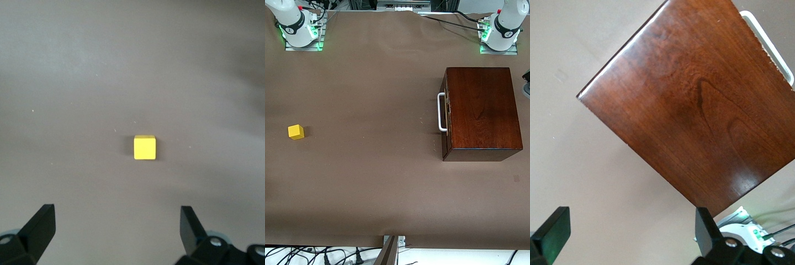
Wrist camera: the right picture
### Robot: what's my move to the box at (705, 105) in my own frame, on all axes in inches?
4.1 to the right, 3.7 up and 7.3 forward

